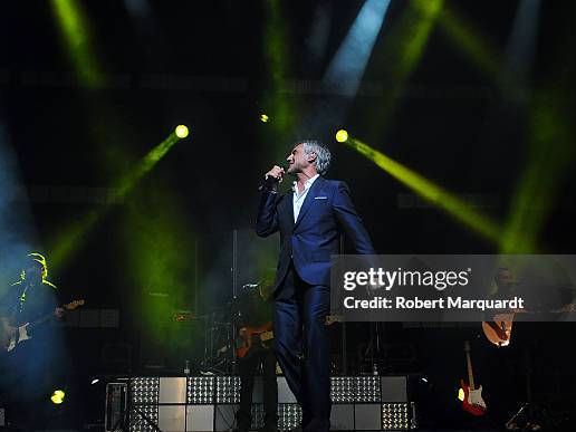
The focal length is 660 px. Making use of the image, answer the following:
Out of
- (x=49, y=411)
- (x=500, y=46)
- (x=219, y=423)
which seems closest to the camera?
(x=219, y=423)

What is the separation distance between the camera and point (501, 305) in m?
7.67

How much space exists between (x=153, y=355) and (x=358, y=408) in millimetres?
3262

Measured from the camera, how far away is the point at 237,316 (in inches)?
257

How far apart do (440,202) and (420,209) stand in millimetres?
314

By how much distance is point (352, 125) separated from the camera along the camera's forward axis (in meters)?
9.37

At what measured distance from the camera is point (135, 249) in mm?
9518

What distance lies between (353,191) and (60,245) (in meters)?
4.36

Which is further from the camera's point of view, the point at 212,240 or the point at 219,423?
the point at 212,240

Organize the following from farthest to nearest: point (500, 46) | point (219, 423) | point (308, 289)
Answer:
point (500, 46), point (219, 423), point (308, 289)

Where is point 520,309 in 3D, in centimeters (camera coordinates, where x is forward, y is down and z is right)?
(725, 102, 254)

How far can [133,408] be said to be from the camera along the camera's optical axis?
5.19 meters

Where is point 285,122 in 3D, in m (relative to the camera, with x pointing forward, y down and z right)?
(9.26, -1.32, -0.04)

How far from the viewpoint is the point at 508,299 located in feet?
25.4

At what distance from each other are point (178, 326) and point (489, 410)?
3.69m

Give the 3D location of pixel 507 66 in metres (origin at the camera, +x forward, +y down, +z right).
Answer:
(8.84, -1.99, 2.92)

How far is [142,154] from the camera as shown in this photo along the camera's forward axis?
933 centimetres

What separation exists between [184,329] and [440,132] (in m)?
4.61

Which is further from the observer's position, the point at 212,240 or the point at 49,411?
the point at 212,240

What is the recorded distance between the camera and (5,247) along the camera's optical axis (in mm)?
9100

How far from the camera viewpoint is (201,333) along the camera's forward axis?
8.20m

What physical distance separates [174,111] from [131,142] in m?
0.76
